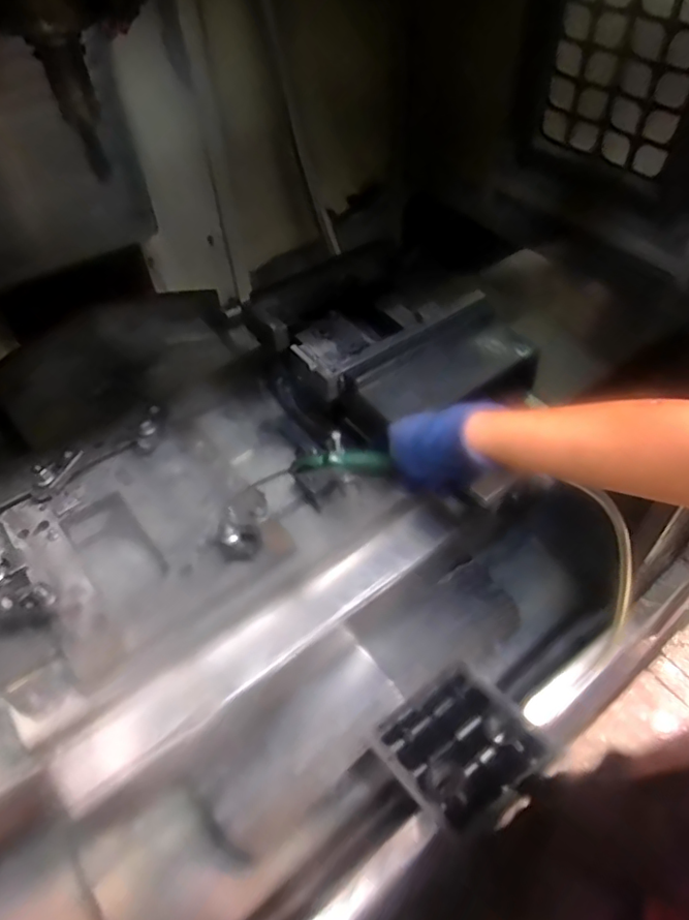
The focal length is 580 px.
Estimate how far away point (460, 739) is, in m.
0.848
